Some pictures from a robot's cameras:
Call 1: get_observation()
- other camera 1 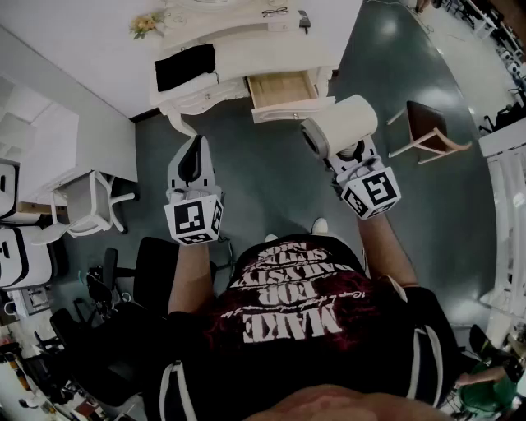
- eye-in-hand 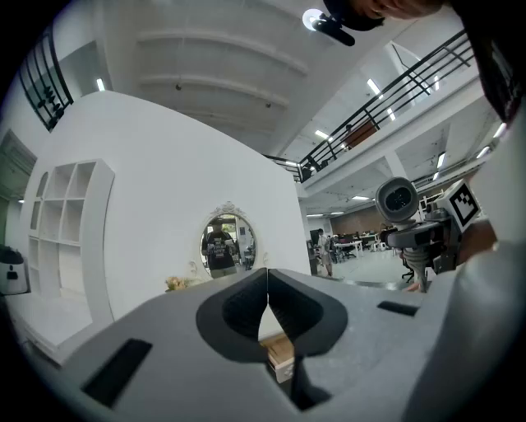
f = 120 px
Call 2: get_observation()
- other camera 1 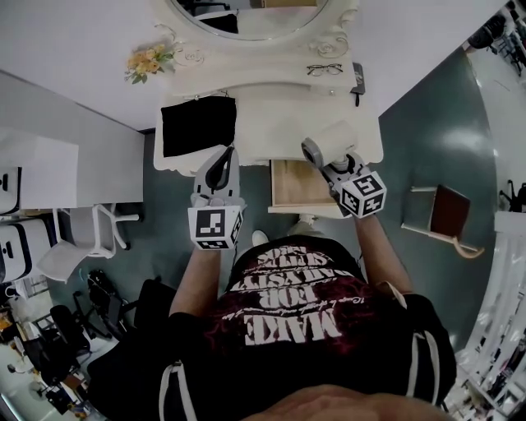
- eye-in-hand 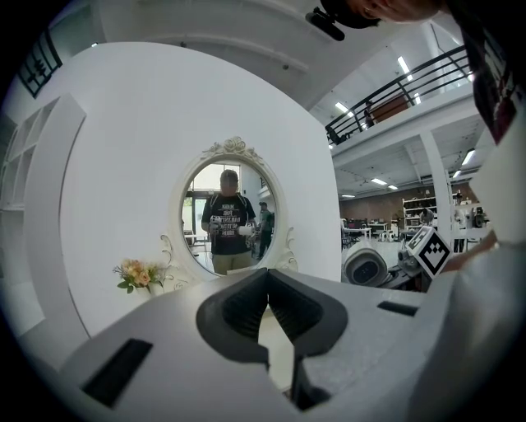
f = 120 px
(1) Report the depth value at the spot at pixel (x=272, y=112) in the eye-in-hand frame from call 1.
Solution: 12.9ft
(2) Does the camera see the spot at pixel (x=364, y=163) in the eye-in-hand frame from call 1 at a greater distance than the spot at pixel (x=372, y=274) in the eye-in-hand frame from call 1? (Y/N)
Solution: N
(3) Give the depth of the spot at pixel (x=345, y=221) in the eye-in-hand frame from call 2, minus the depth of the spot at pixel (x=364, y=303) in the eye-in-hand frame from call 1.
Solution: 16.5ft
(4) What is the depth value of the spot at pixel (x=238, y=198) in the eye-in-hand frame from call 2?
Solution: 1.9ft
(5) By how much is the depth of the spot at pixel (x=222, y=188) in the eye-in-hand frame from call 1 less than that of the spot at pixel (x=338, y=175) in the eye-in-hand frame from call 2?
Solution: 8.3ft
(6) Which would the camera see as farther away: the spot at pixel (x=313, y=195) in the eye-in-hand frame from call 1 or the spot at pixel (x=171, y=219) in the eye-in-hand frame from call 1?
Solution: the spot at pixel (x=313, y=195) in the eye-in-hand frame from call 1
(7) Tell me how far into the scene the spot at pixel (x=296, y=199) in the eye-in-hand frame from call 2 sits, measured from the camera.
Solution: 2.2ft
